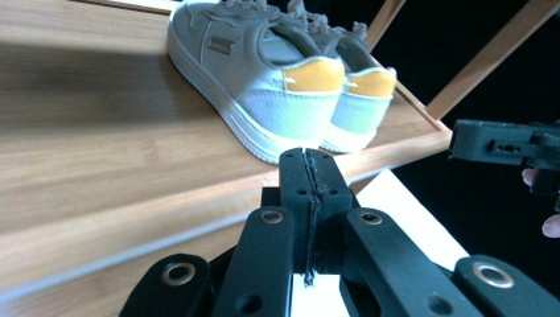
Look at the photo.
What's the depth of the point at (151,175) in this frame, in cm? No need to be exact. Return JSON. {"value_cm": 14}
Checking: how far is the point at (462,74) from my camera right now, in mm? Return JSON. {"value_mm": 306}
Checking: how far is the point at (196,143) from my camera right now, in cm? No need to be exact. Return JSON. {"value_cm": 17}
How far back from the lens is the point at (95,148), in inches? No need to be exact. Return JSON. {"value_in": 6}
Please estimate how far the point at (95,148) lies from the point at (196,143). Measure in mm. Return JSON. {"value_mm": 51}
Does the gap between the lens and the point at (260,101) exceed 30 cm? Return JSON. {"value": false}
